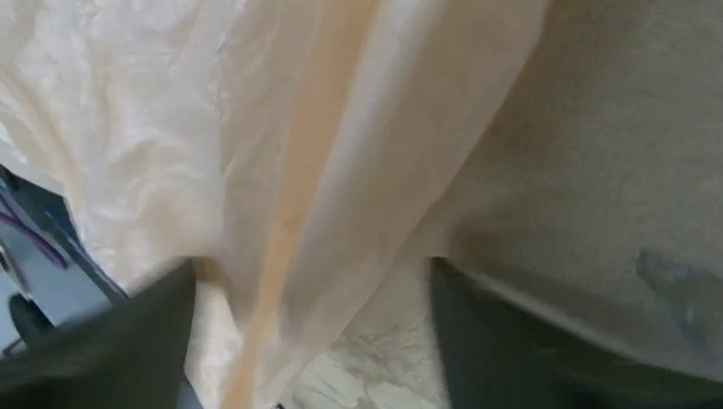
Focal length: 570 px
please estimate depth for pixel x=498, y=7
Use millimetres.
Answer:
100 millimetres
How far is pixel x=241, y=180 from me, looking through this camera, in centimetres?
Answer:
13.5 centimetres
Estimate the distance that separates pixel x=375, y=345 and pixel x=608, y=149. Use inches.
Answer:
5.2 inches
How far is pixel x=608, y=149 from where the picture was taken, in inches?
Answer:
4.3 inches
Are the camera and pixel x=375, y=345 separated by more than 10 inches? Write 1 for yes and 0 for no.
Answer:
0
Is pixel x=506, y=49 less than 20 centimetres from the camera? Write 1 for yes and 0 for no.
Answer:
1
